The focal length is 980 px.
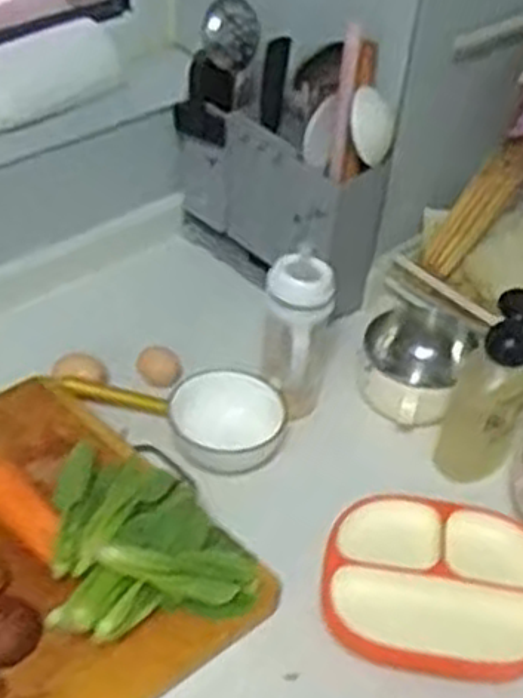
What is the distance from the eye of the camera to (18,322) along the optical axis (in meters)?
1.184

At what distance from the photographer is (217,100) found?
1.129 meters

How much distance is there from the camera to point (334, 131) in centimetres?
103.7

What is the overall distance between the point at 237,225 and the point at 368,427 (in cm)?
29.8

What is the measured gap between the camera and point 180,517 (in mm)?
835

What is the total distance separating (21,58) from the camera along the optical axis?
3.920 feet

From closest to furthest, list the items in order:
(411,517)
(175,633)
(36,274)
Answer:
1. (175,633)
2. (411,517)
3. (36,274)

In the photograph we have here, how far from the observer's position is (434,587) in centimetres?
84.4

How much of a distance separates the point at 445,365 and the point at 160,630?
435 millimetres

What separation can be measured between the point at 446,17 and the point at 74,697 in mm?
741

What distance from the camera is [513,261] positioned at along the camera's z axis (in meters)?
1.158

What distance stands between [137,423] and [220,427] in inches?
3.56

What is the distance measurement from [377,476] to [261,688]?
0.337 meters

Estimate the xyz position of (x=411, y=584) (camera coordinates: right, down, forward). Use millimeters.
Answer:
(132, 207, 843)

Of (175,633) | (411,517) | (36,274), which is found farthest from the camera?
(36,274)

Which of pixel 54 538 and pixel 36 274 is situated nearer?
pixel 54 538

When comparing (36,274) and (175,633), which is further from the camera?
(36,274)

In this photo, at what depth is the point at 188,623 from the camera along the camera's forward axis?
0.796 meters

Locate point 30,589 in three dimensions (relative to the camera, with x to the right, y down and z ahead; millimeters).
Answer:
(-200, 207, 827)

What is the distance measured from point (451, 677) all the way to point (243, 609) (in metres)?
0.187

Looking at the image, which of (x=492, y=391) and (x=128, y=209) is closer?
(x=492, y=391)

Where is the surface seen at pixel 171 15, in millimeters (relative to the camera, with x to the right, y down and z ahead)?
(-108, -390, 1280)

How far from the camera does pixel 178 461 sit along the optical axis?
999mm
